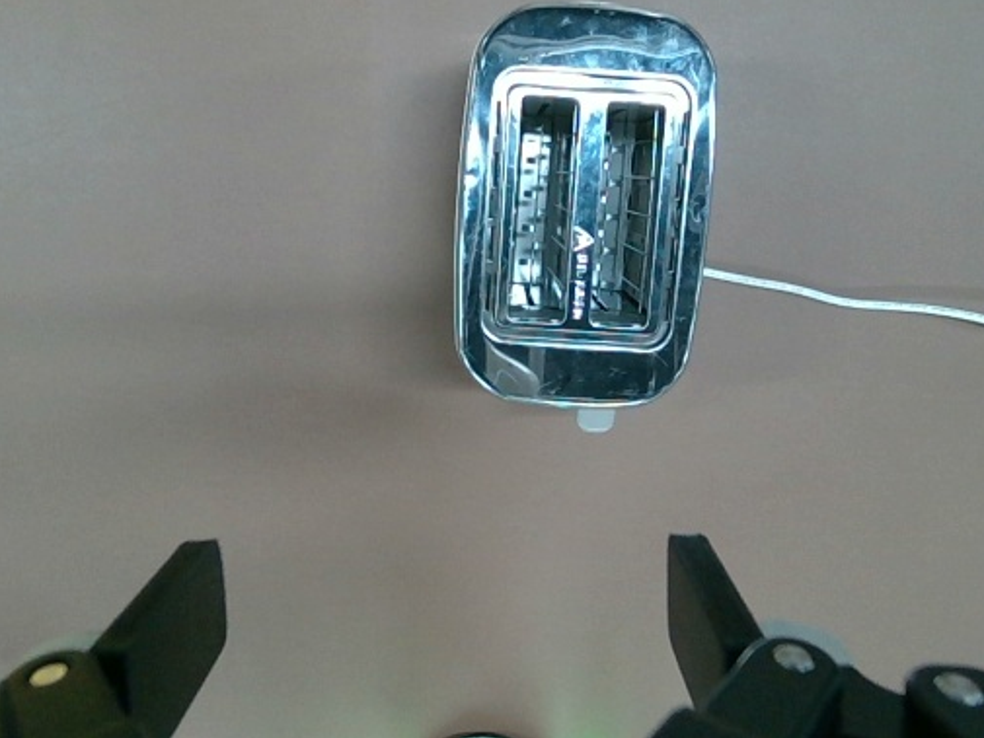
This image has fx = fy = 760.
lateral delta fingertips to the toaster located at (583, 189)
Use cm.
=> 6.7 cm to the right.
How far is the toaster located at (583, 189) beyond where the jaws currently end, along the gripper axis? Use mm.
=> 307 mm.
